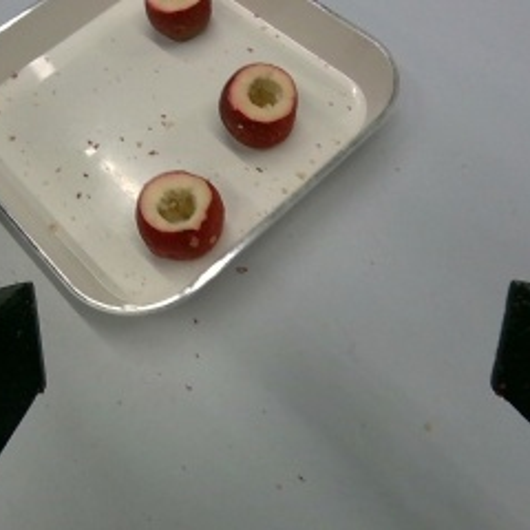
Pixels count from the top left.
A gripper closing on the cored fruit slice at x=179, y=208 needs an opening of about 2.9cm.
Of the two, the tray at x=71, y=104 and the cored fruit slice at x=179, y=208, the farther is the tray.
